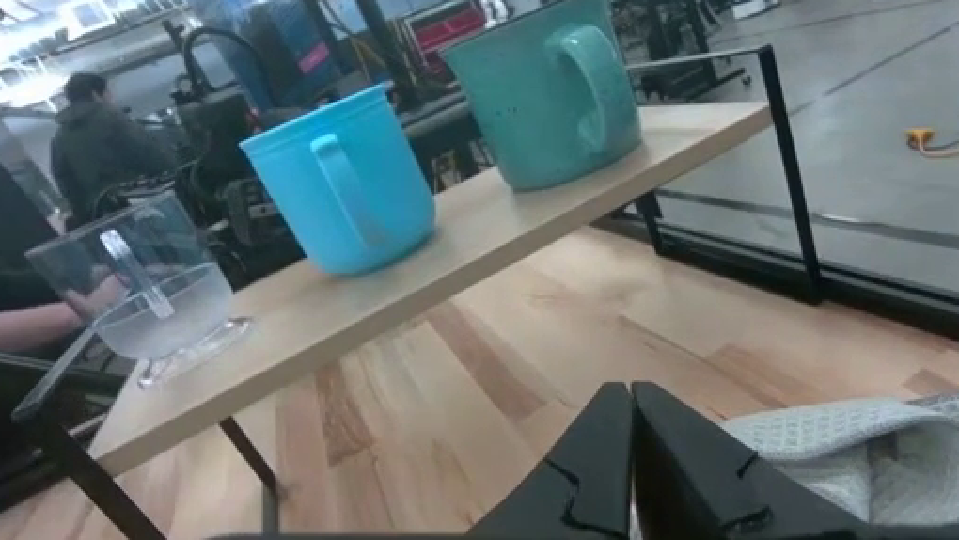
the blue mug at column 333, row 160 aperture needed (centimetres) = 8
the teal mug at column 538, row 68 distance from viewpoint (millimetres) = 338
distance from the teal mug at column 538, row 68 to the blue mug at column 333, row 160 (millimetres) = 121
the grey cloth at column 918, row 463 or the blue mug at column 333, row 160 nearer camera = grey cloth
